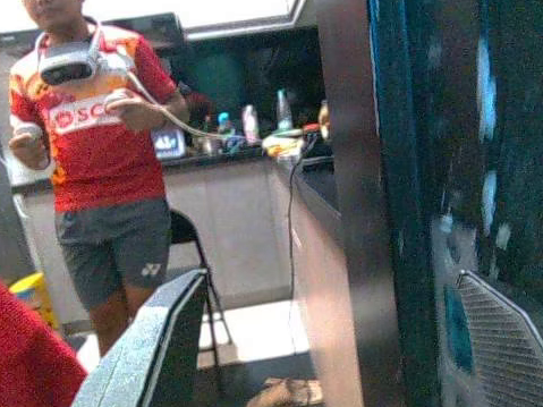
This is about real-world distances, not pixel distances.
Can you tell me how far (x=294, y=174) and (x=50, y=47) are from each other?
2.546ft

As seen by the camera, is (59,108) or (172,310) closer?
(172,310)

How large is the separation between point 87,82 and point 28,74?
0.17 metres

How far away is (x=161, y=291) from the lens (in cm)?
9.7

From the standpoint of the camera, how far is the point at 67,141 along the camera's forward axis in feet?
4.20

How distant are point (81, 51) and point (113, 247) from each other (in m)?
0.52

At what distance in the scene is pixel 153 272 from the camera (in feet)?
4.24

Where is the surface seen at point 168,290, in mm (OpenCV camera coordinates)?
(-22, 18, 97)

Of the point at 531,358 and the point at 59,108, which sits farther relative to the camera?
the point at 59,108

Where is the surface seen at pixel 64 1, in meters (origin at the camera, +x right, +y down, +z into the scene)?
(-0.527, -0.513, 1.214)

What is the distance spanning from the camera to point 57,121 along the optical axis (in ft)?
4.24

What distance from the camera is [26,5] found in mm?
1208

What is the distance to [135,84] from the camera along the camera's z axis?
1.27 m

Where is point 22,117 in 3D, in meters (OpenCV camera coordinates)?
(-0.700, -0.241, 1.329)

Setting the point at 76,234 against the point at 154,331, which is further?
the point at 76,234

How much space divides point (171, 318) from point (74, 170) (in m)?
1.31

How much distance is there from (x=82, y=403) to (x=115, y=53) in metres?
1.34

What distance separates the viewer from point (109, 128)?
1.28 meters

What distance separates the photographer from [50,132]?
130.5 centimetres

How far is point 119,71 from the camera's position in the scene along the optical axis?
126.9 centimetres

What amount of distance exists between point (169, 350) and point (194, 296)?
1.9 centimetres
